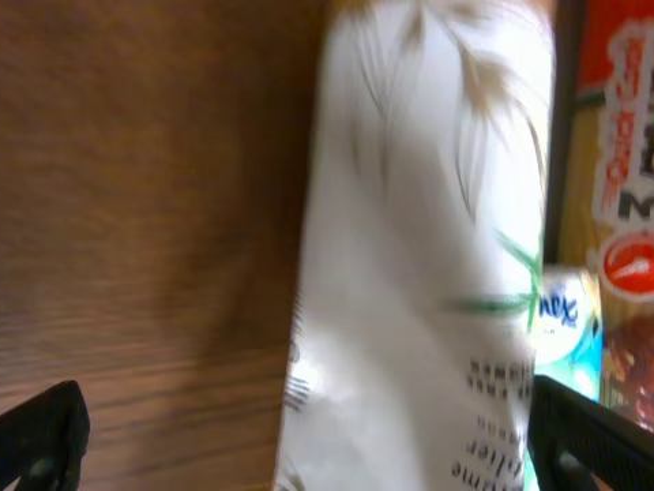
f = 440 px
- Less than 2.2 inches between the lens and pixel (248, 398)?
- no
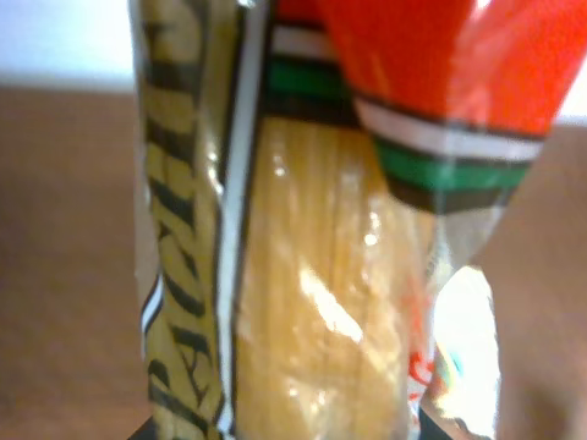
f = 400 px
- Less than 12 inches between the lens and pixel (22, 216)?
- no
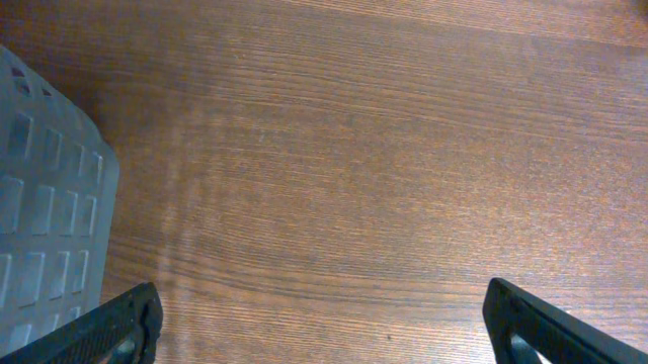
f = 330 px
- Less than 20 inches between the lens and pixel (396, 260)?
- yes
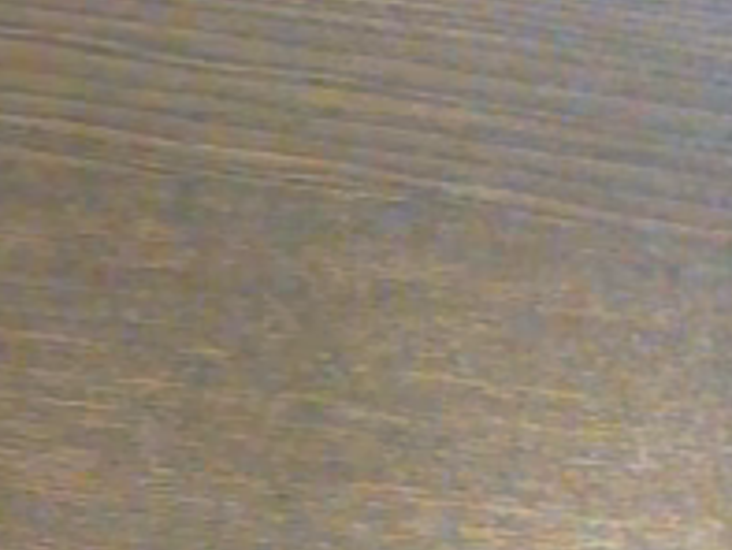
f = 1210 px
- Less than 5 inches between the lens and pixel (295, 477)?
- no
